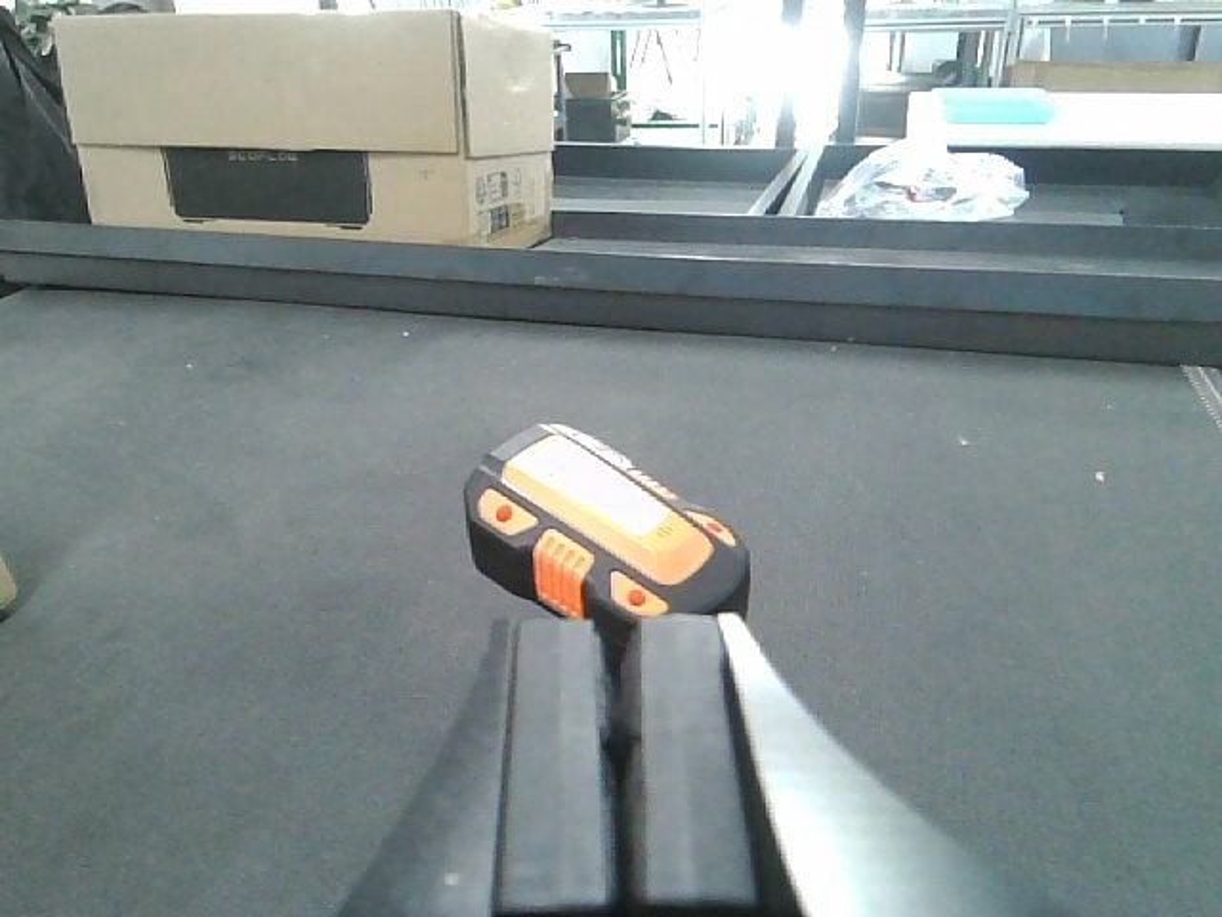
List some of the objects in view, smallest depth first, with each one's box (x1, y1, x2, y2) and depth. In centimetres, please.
1. cardboard box: [55, 11, 554, 245], 93.8 cm
2. black plastic bag: [0, 8, 90, 222], 128.3 cm
3. clear plastic bag: [815, 139, 1029, 222], 152.3 cm
4. light blue object: [934, 88, 1056, 124], 206.9 cm

